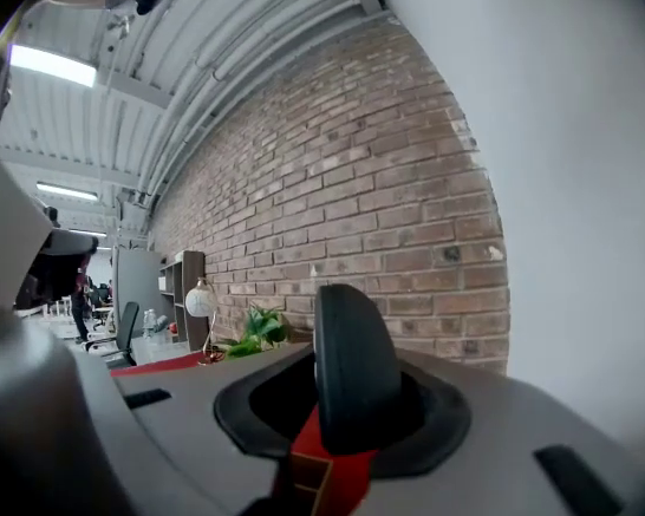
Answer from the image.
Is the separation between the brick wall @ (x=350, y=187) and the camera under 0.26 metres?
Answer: No.
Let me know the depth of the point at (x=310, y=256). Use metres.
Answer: 0.592 metres.
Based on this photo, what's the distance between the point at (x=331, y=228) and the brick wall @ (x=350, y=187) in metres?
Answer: 0.141 metres.
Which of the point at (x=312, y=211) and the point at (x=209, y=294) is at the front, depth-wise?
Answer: The point at (x=312, y=211).
